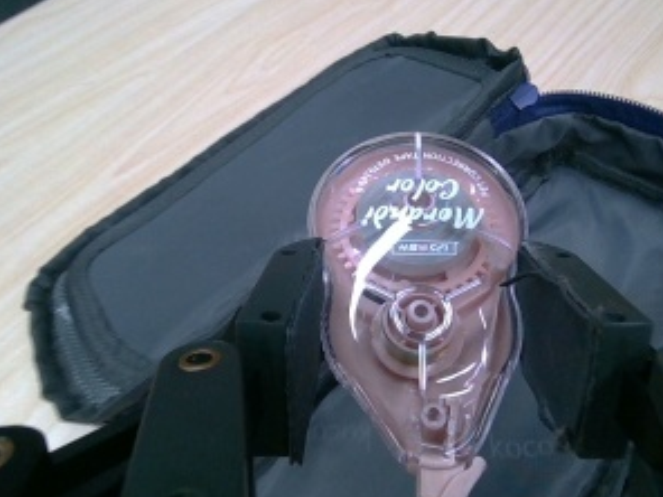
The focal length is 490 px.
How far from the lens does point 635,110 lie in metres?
0.18

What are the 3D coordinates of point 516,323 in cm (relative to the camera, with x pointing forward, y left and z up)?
(9.5, -3.7, -1.5)

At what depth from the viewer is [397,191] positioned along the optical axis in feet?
0.38

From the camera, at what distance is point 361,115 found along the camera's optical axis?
0.714 feet

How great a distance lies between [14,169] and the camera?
0.27 m

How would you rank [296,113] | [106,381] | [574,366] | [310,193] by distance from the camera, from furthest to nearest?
1. [296,113]
2. [310,193]
3. [106,381]
4. [574,366]

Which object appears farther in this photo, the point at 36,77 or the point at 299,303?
the point at 36,77

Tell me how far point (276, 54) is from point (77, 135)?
0.12 m

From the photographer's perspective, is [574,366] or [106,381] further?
[106,381]

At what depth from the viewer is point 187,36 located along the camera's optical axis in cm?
30.9

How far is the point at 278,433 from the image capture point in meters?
0.08

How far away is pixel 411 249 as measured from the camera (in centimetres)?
10.3

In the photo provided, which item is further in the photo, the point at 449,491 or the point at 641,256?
the point at 641,256

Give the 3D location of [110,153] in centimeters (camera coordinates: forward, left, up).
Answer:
(26.6, 11.4, 4.9)

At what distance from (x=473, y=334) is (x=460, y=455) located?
2.3cm

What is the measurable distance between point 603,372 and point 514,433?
0.10m

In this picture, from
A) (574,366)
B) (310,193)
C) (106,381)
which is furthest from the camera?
(310,193)

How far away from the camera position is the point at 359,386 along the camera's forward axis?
0.09 metres

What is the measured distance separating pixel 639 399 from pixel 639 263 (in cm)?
13.8

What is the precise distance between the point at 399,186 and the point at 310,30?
0.22 meters

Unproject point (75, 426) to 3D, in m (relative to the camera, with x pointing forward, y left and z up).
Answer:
(0.192, 0.096, -0.067)

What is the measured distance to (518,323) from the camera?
3.72 inches

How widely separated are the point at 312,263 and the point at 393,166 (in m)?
0.04
